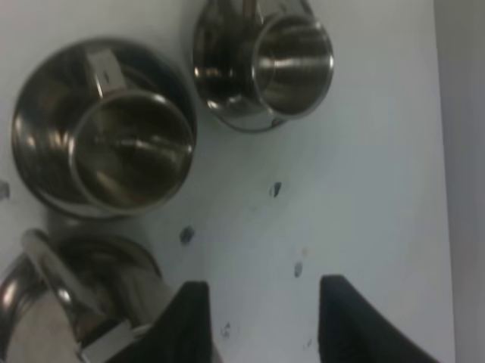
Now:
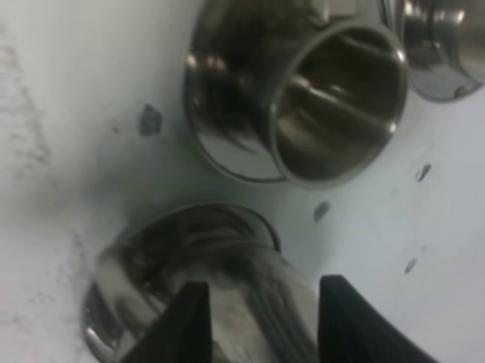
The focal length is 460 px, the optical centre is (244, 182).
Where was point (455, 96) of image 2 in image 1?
[272, 126]
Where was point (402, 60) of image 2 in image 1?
[174, 110]
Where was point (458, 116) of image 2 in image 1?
[288, 139]
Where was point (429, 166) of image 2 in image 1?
[279, 184]
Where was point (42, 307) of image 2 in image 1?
out of view
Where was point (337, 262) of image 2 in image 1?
[220, 277]
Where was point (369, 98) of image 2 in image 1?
[168, 141]
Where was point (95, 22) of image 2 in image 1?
out of view
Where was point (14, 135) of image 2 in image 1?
out of view
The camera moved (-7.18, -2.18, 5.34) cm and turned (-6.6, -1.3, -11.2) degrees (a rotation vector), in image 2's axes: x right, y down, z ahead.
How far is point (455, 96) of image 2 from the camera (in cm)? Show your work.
Same point in image 1: (272, 126)
Lens distortion: small
With the camera's turn undone = (272, 126) rotated by (6.6, 1.3, 11.2) degrees = (299, 79)
Parallax in x = 299 - 455 = -156 px
Pixels from centre = 299 - 244 = 55 px
Depth = (focal length * move right - pixels from centre * move ahead) / parallax = (460 * (-7.18) - 55 * 5.34) / (-156) = (-3302.8 - 293.7) / (-156) = -3596.5 / (-156) = 23.1 cm
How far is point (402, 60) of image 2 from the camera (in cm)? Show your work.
Same point in image 1: (174, 110)
Lens distortion: small
With the camera's turn undone = (174, 110) rotated by (6.6, 1.3, 11.2) degrees = (204, 43)
Parallax in x = 204 - 402 = -198 px
Pixels from centre = 204 - 244 = -40 px
Depth = (focal length * move right - pixels from centre * move ahead) / parallax = (460 * (-7.18) - (-40) * 5.34) / (-198) = (-3302.8 - (-213.6)) / (-198) = -3089.2 / (-198) = 15.6 cm
